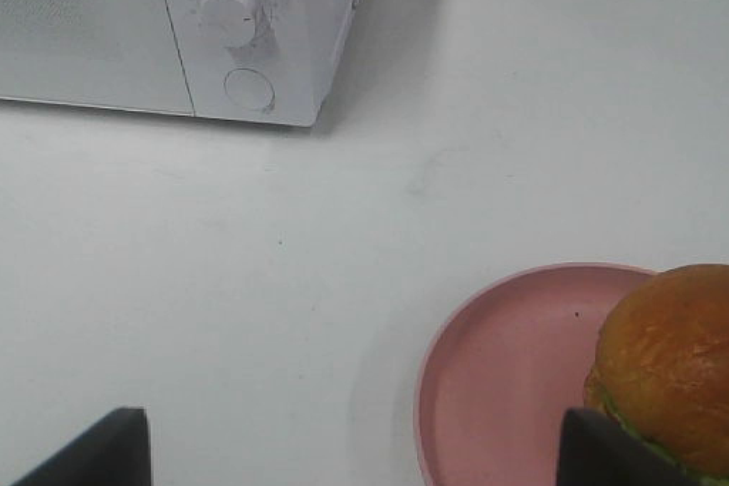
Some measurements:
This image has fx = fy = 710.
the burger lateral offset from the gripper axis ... right 0.147 metres
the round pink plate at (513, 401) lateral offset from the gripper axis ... right 0.092 metres
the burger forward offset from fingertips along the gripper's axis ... 0.154 metres
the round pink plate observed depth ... 0.393 metres
